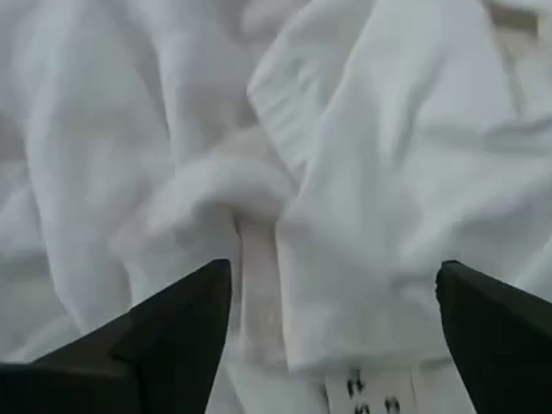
**please estimate depth for the point at (x=525, y=377)
Tell me briefly.**
Around 7 centimeters.

**Tell me if the point at (x=199, y=275) is nearer to the camera than 21 centimeters. (Y/N)**
Y

**Which is closer: the point at (x=113, y=8), the point at (x=551, y=378)? Tell me briefly.**
the point at (x=551, y=378)

**Pick the nearer of the point at (x=81, y=95) and the point at (x=171, y=307). Tell me briefly.**
Pretty sure it's the point at (x=171, y=307).

**How far apart, point to point, are the point at (x=171, y=307) and the point at (x=113, y=8)? Tell me briefly.**
Straight line: 18 centimeters.

**How far away from the viewer does the point at (x=548, y=405) sit? Tell me briefly.**
Estimated at 6 centimeters.

